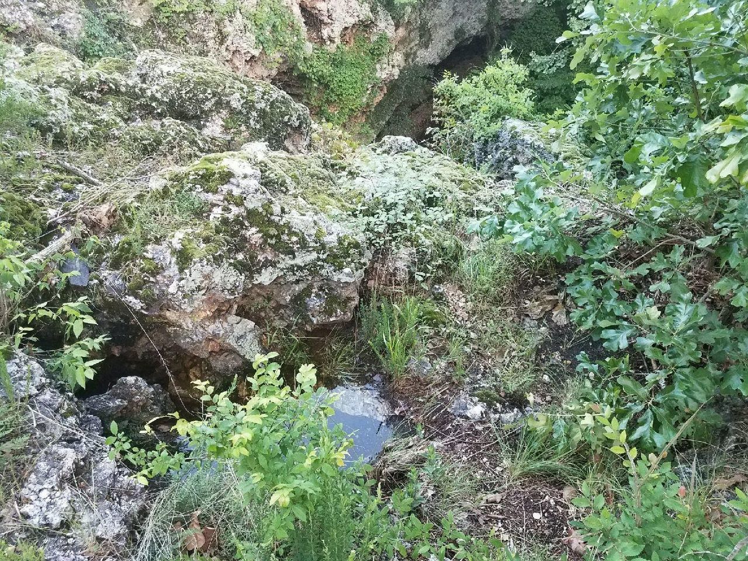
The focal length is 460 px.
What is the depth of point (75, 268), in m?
2.691
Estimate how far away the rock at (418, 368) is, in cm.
314.3
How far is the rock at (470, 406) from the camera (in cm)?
292.0
